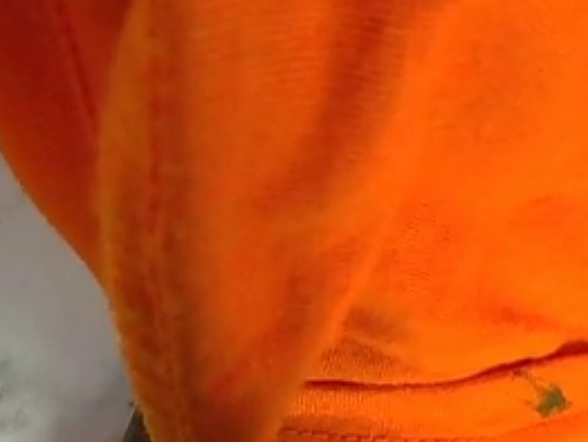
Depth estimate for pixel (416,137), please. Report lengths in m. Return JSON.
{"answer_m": 0.119}

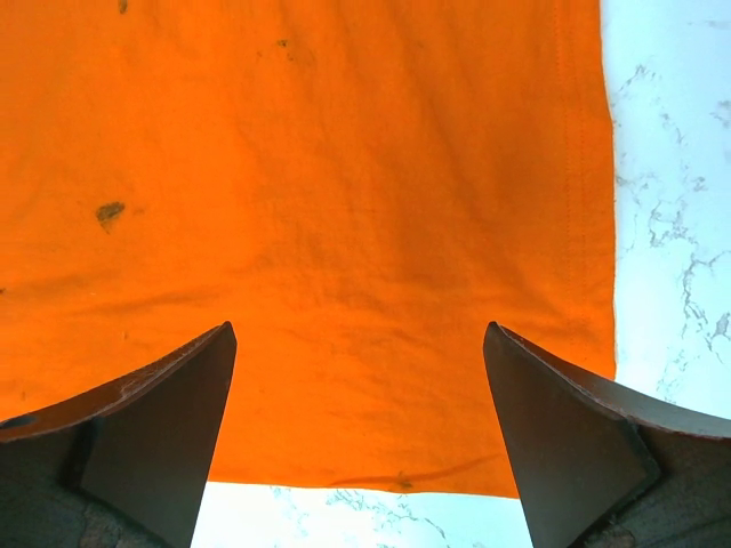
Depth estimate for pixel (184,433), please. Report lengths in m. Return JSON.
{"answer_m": 0.109}

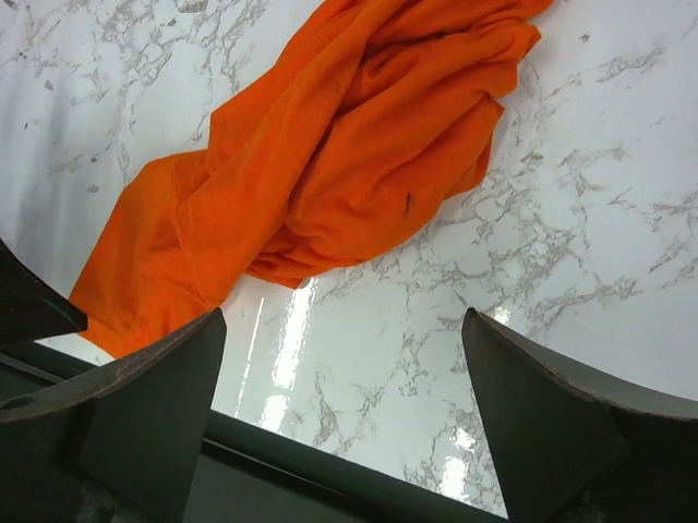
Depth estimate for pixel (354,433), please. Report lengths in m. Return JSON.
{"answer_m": 0.294}

